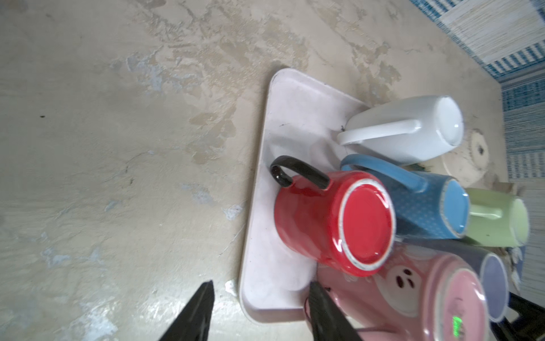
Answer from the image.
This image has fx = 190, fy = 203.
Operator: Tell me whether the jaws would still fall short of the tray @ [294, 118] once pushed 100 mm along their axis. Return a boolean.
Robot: true
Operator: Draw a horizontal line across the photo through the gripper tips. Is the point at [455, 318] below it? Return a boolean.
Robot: true
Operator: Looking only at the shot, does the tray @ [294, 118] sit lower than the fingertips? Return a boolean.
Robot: false
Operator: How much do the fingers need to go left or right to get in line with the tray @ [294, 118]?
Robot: right by 3.8 cm
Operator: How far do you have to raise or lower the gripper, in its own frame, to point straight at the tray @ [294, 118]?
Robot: up by 3.1 cm
